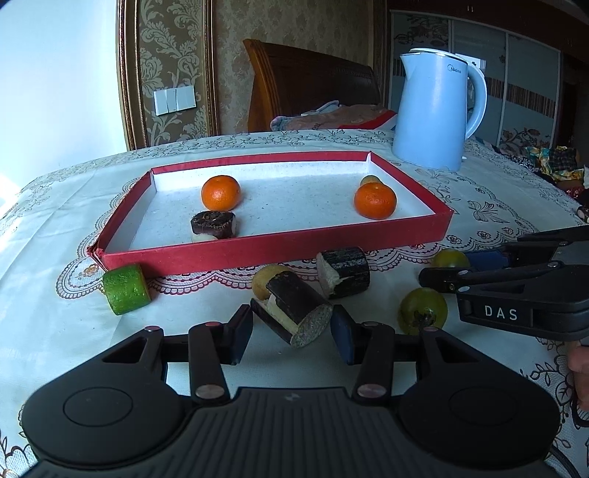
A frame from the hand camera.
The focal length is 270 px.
how far is it the dark sugarcane chunk at pixel <295, 307> to the shallow red cardboard tray at pixel <272, 254>
[a] 7.9 centimeters [b] 4.4 centimeters [c] 2.4 centimeters
Answer:
a
Distance from camera: which is greater, the dark sugarcane chunk at pixel <295, 307> or the shallow red cardboard tray at pixel <272, 254>?
[a] the dark sugarcane chunk [b] the shallow red cardboard tray
Answer:
b
So how far away from us is the point at <444, 371> in this picture?
[a] 17.0 centimeters [b] 8.6 centimeters [c] 6.2 centimeters [d] 12.1 centimeters
Answer:
c
Judging from the image, how far is the point at <56, 274> from the point at <444, 371>?
[a] 30.4 centimeters [b] 64.4 centimeters [c] 14.4 centimeters [d] 6.8 centimeters
Answer:
a
camera to the point at <429, 41> distance pls
[a] 344.1 centimeters [b] 243.9 centimeters [c] 485.4 centimeters [d] 172.9 centimeters
Answer:
b
Tell me how far into the scene the point at <56, 274> sits, measured from the camera.
[a] 19.7 centimeters [b] 28.4 centimeters
Answer:
a
